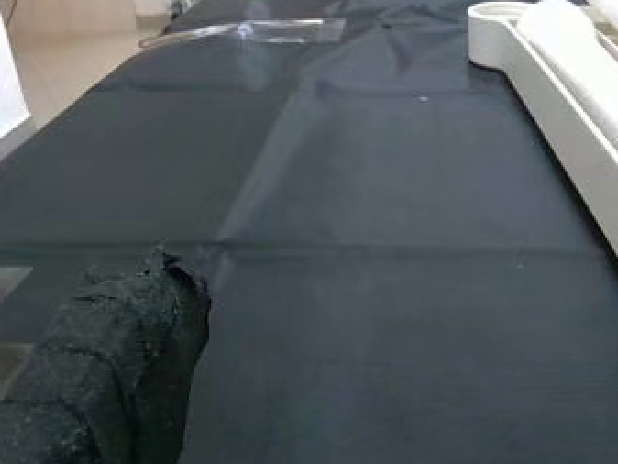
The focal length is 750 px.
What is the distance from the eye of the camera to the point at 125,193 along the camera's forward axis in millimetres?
380

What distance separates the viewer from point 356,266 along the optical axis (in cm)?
30.6

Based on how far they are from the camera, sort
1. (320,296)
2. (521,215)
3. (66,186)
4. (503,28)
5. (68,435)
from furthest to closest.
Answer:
(503,28), (66,186), (521,215), (320,296), (68,435)

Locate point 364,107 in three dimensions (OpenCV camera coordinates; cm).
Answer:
(3.5, -7.8, 46.5)

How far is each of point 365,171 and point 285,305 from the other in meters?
0.12

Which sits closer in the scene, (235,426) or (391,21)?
(235,426)

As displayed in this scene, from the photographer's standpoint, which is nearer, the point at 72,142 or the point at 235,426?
the point at 235,426

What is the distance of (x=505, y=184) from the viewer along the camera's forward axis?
0.36m

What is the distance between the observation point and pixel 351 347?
0.26m

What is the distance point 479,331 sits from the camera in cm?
26.3

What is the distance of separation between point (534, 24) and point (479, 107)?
0.235ft

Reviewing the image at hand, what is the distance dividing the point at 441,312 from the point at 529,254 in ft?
0.18

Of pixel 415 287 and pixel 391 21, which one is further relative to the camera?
pixel 391 21

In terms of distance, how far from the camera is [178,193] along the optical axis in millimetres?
376

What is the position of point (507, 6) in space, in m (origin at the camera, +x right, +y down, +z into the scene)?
(0.150, -0.171, 0.551)

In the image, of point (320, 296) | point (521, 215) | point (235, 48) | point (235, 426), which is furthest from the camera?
point (235, 48)

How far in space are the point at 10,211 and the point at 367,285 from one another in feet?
0.60

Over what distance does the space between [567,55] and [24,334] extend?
1.033 ft

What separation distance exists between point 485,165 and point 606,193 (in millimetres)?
84

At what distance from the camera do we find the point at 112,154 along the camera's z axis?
1.385 feet

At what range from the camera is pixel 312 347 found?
261 mm

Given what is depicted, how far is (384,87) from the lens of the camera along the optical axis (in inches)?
19.46

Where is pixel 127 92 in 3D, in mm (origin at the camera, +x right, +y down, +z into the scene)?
(-119, -93, 512)
